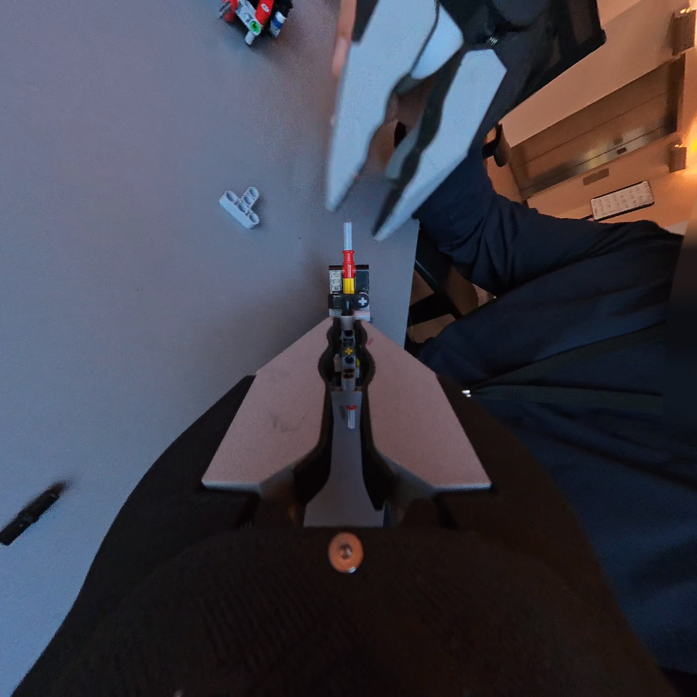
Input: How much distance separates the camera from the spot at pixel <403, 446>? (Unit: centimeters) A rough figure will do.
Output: 7
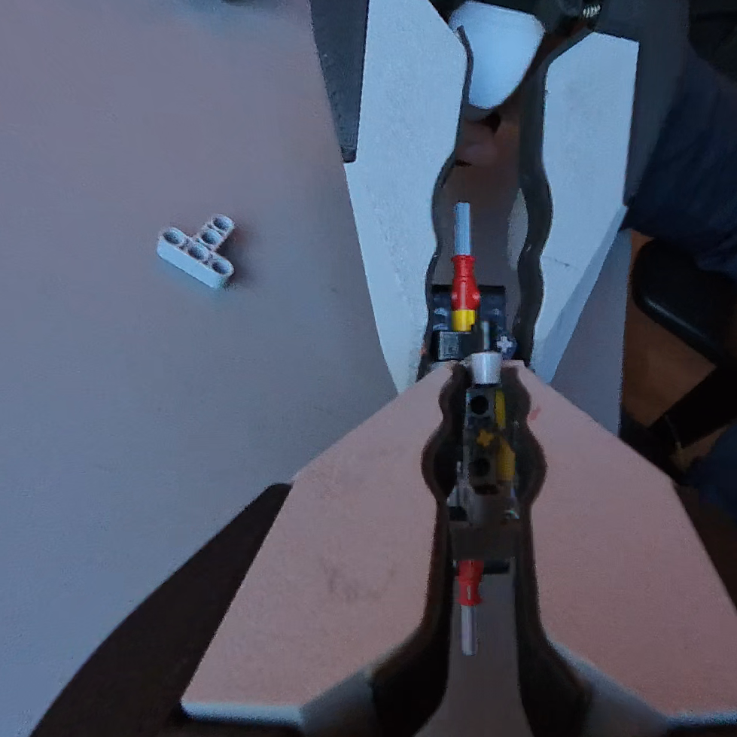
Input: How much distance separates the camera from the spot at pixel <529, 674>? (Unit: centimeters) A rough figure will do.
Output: 7
